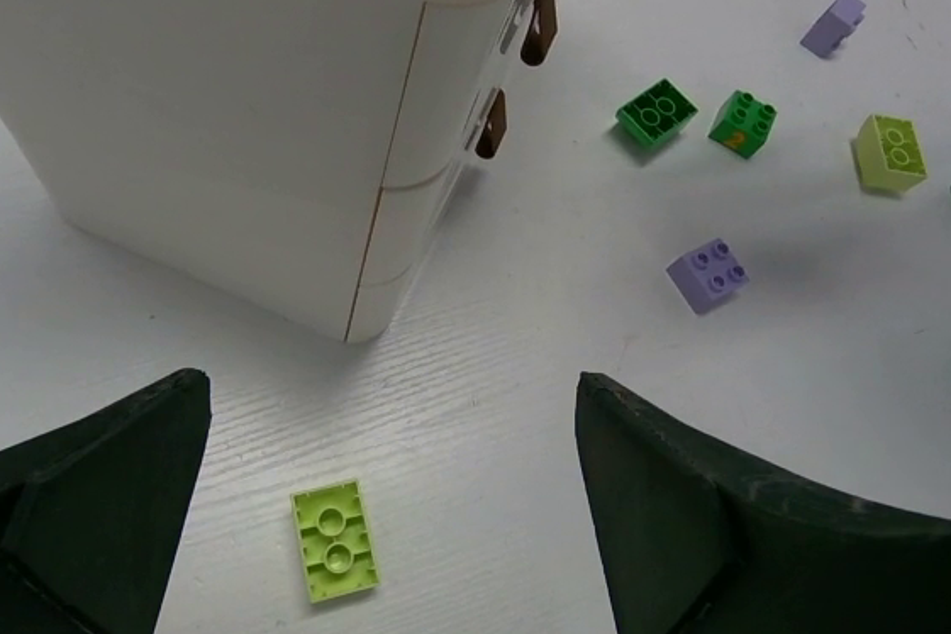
Is the gripper positioned right of where the pale purple brick at (706, 275) is?
A. No
B. Yes
A

The dark green lego at (660, 111) is where the green brick at (329, 516) has to end up. Which way does it move, left or right?
A. right
B. left
A

To drag the pale purple brick at (706, 275) across to the dark green lego at (660, 111), does it go up or down in the image?
A. down
B. up
B

The dark green lego at (660, 111) doesn't move. Which direction in the frame, up or down, does the green brick at (329, 516) have to travel to reach it?
A. down
B. up
B

